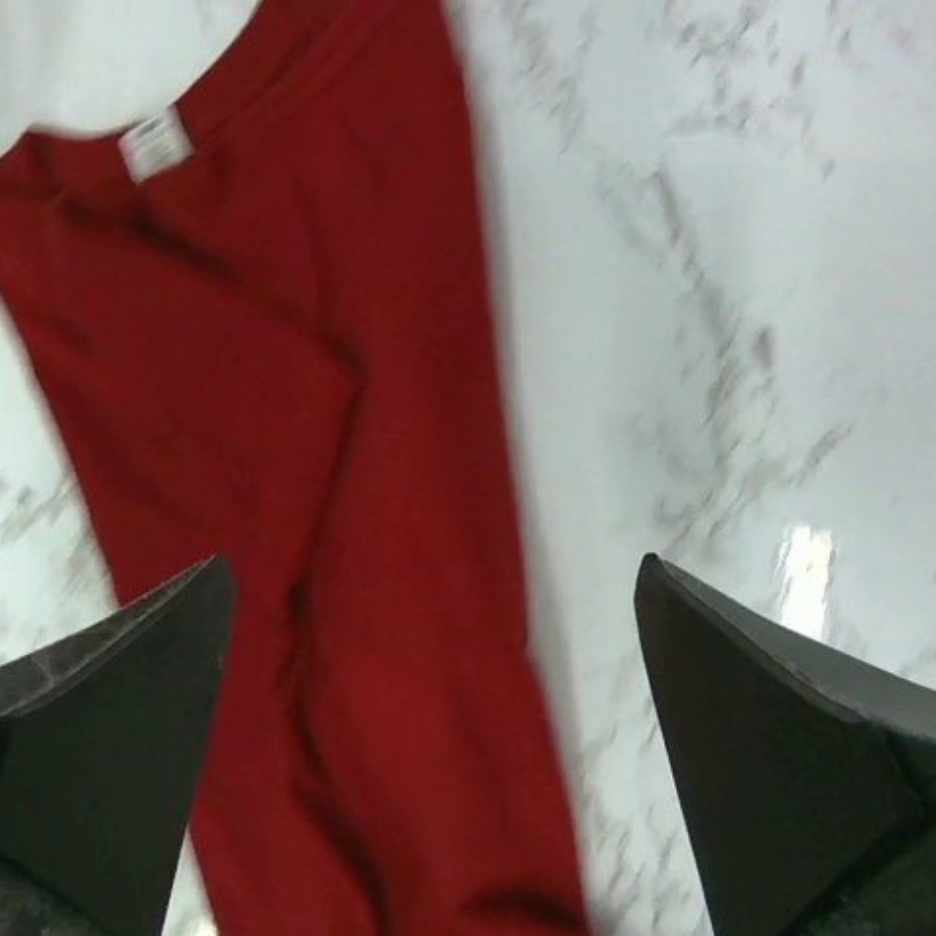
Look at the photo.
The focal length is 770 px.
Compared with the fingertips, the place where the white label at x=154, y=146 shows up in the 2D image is higher.
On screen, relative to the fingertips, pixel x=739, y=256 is higher.
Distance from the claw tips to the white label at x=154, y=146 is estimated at 27.6 centimeters.
